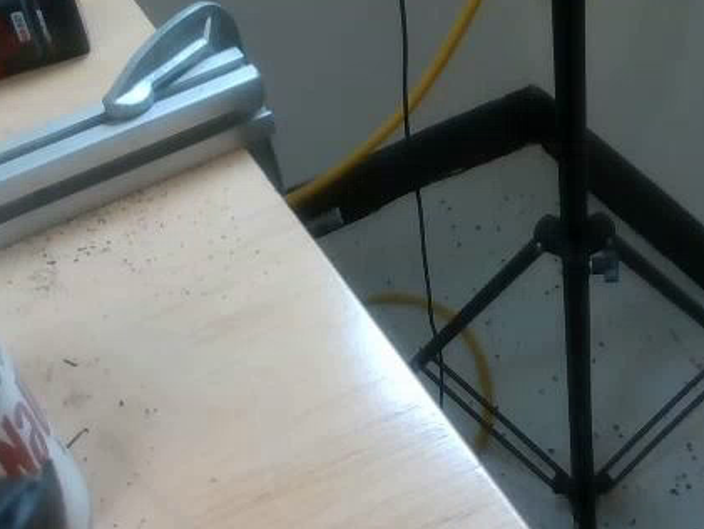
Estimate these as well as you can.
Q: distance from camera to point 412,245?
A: approximately 56.6 inches
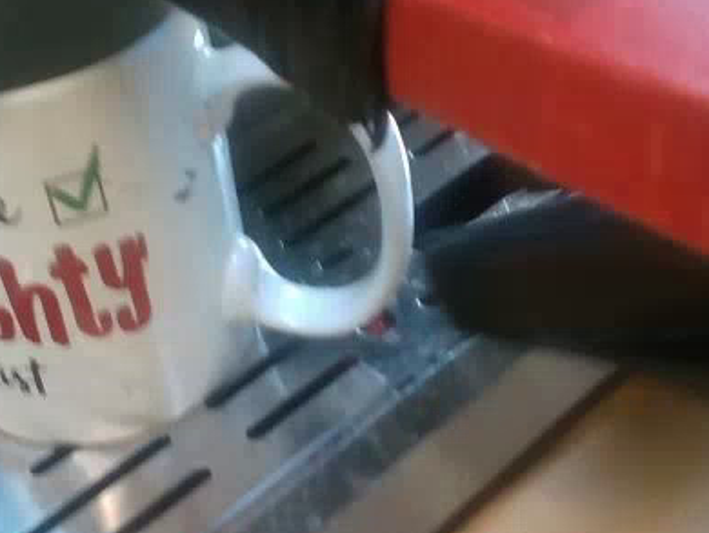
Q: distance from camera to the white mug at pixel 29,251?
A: approximately 8.5 inches
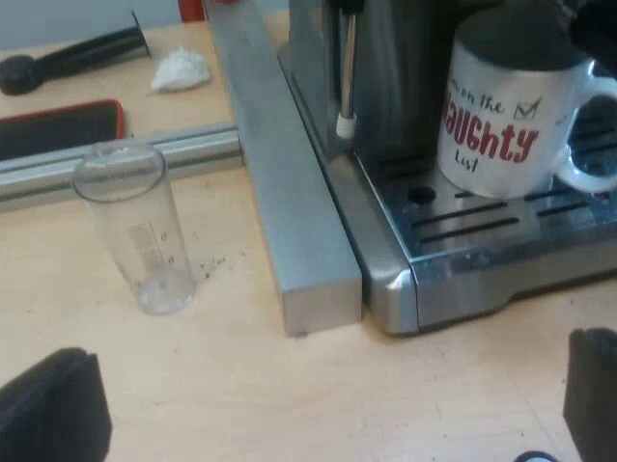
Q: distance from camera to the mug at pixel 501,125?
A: approximately 13.2 inches
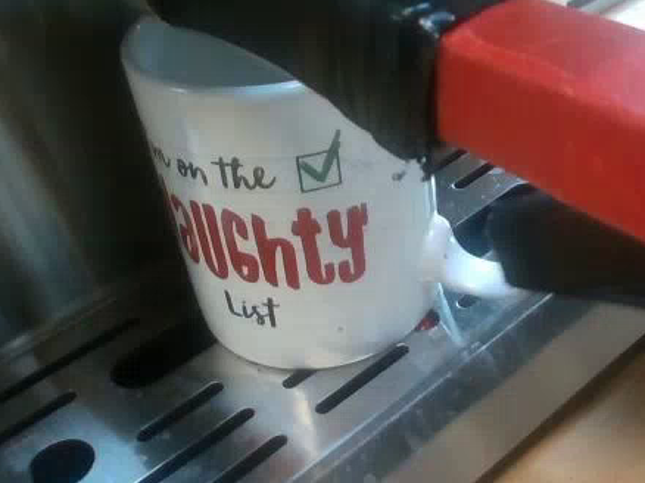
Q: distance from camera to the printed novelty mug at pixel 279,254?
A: approximately 9.4 inches
